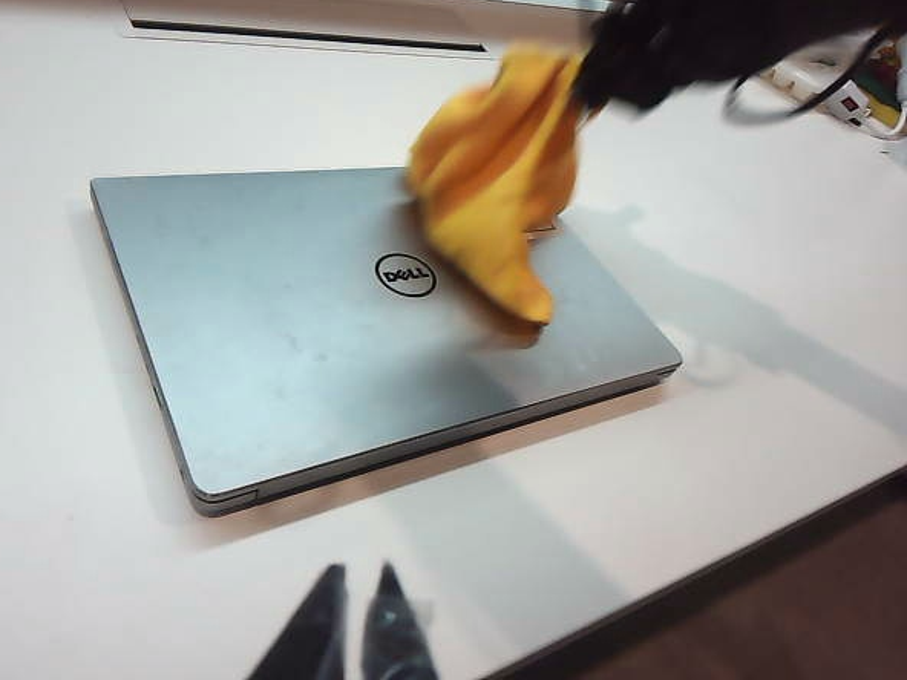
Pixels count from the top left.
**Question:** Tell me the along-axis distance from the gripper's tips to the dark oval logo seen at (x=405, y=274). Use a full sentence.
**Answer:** The dark oval logo seen at (x=405, y=274) lies ahead of the gripper tips, along the gripper axis, by 33.5 centimeters.

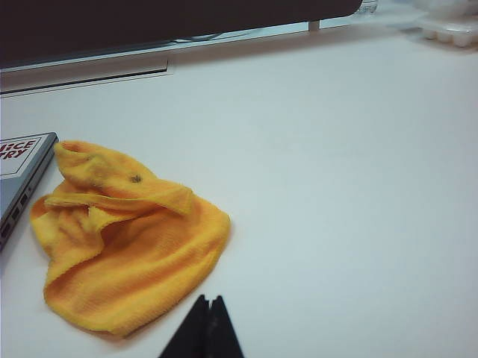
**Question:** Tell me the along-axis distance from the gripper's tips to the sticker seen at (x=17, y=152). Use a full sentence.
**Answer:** The sticker seen at (x=17, y=152) lies ahead of the gripper tips, along the gripper axis, by 27.5 centimeters.

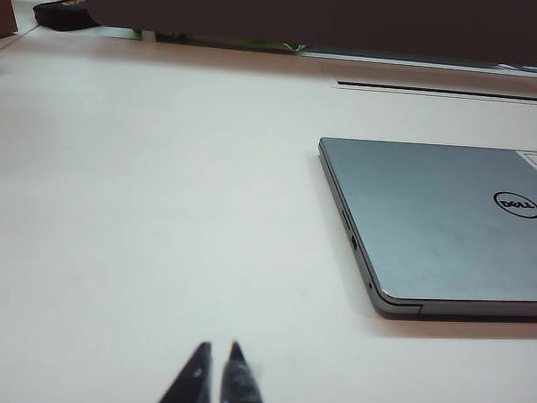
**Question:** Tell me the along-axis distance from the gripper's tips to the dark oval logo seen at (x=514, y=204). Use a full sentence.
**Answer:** The dark oval logo seen at (x=514, y=204) lies ahead of the gripper tips, along the gripper axis, by 25.6 centimeters.

